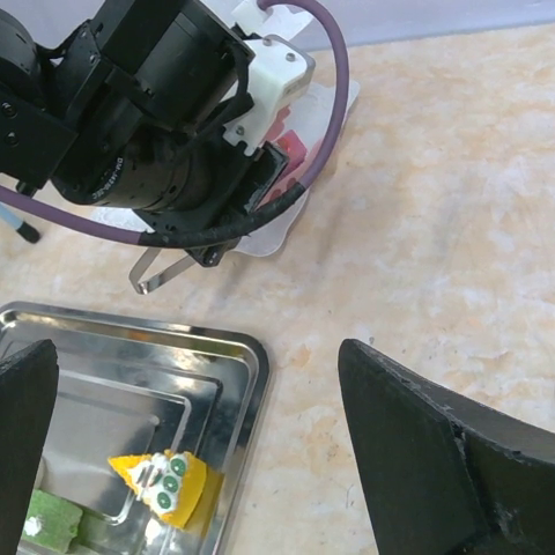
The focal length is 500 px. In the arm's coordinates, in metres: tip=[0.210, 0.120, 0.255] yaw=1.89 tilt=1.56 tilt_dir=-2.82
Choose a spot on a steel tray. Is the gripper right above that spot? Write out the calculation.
Steel tray: pixel (161, 390)
Going straight down, the gripper lands at: (341, 533)
Offset right in the image ≈ -0.136 m
Offset up in the image ≈ 0.127 m
Image right, in the arm's axes = (cos(yaw), sin(yaw)) = (cos(1.89), sin(1.89)) = (-0.314, 0.949)
Image up, in the arm's axes = (-sin(yaw), cos(yaw)) = (-0.949, -0.314)
Move = offset right · image right + offset up · image up = -0.136 · (-0.314, 0.949) + 0.127 · (-0.949, -0.314) = (-0.078, -0.169) m
Target = tip + move = (0.210, 0.120) + (-0.078, -0.169) = (0.132, -0.049) m
Length of the move = √((-0.078)² + (-0.169)²) = 0.186 m
Lined up (within 0.02 m)? 0.186 ≥ 0.02, so no
